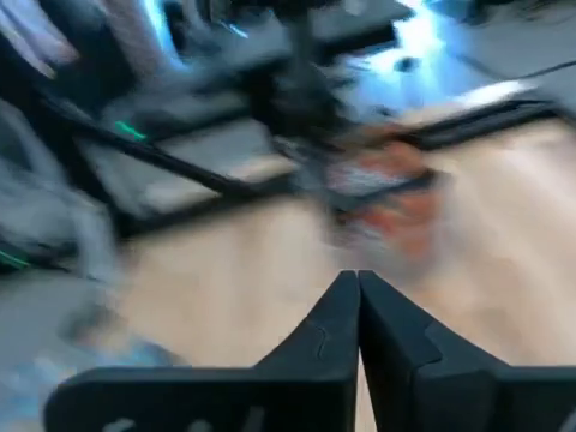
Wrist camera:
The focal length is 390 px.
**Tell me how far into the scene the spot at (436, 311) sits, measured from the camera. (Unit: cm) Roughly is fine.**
38

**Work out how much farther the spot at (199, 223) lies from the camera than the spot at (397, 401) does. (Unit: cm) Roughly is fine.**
64

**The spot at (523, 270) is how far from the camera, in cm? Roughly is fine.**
38

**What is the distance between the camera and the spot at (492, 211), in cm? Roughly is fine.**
46

